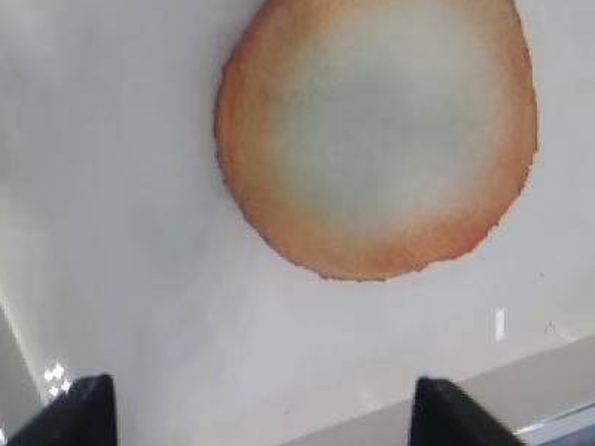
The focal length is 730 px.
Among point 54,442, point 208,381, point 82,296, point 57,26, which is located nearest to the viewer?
point 54,442

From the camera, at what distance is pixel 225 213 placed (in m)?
0.216

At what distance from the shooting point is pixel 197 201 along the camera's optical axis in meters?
0.212

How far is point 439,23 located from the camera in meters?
0.199

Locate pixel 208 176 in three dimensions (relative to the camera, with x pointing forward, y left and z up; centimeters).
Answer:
(21.0, 2.6, 1.4)

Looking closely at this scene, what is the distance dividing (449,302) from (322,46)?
4.14 inches

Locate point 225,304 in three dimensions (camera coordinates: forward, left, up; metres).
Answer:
(0.228, 0.023, -0.026)

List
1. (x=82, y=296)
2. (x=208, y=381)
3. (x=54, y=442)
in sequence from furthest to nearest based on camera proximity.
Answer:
(x=208, y=381) → (x=82, y=296) → (x=54, y=442)

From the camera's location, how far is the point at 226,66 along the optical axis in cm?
19.8

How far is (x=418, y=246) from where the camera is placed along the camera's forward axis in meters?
0.221

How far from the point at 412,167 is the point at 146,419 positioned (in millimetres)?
118

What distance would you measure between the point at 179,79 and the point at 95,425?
0.117m

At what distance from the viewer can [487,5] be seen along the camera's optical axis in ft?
0.662

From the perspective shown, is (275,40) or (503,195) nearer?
(275,40)

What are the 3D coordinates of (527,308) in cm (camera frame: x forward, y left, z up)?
(26.4, -8.2, -3.1)

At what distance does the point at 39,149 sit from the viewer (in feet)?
0.637

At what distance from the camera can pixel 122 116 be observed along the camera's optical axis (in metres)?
0.197

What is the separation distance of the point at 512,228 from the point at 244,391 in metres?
0.105

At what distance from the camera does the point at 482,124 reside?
21.2cm

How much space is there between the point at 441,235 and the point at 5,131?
12.7 centimetres

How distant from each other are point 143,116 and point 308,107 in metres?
0.045

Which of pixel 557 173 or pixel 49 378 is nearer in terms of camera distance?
pixel 49 378

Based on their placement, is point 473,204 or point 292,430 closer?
point 473,204
